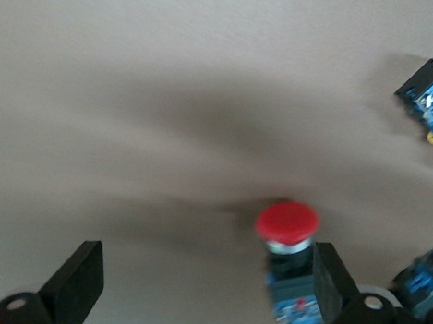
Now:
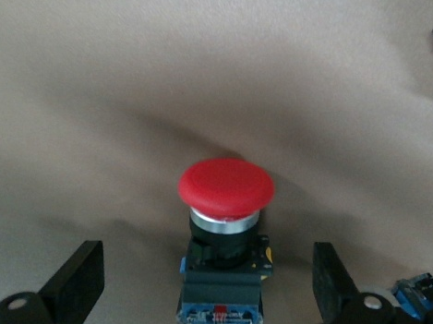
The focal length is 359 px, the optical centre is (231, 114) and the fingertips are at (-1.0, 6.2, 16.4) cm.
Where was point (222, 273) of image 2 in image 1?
[297, 278]
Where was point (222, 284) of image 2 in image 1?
[298, 285]
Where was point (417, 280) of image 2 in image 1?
[428, 254]
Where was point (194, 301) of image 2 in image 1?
[283, 300]
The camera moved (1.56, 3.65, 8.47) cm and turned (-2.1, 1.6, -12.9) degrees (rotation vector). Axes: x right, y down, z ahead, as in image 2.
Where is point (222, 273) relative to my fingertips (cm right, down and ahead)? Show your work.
In image 1: (297, 278)
Lens distortion: small
With the camera's turn undone = (297, 278) rotated by (2.1, -1.6, 12.9) degrees = (250, 271)
Parallax in x = 250 - 222 = 28 px
Pixels from centre = 250 - 231 = 19 px
Depth = (focal length × move right - pixels from centre × move ahead) / parallax = (359 × 1.56 - 19 × 8.47) / 28 = (560.04 - 160.93) / 28 = 399.11 / 28 = 14.3 cm
Right of the camera = (x - centre x) × depth / focal length = (222 - 231) × 14.3 / 359 = -0.4 cm
Down from the camera = (y - centre y) × depth / focal length = (273 - 114) × 14.3 / 359 = 6.3 cm
Offset = (right, down, depth) - fingertips = (-0.4, 6.3, 14.3) - (-1.0, 6.2, 16.4) = (0.6, 0.1, -2.1) cm
Is that point where the fingertips would close? yes
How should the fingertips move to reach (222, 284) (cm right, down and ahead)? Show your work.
In image 1: (298, 285)
Lens distortion: small
With the camera's turn undone = (298, 285) rotated by (2.1, -1.6, 12.9) degrees = (249, 278)
Parallax in x = 249 - 222 = 27 px
Pixels from centre = 249 - 231 = 18 px
Depth = (focal length × move right - pixels from centre × move ahead) / parallax = (359 × 1.56 - 18 × 8.47) / 27 = (560.04 - 152.46) / 27 = 407.58 / 27 = 15.1 cm
Right of the camera = (x - centre x) × depth / focal length = (222 - 231) × 15.1 / 359 = -0.4 cm
Down from the camera = (y - centre y) × depth / focal length = (284 - 114) × 15.1 / 359 = 7.2 cm
Offset = (right, down, depth) - fingertips = (-0.4, 7.2, 15.1) - (-1.0, 6.2, 16.4) = (0.6, 1.0, -1.3) cm
Is that point where the fingertips would close? yes
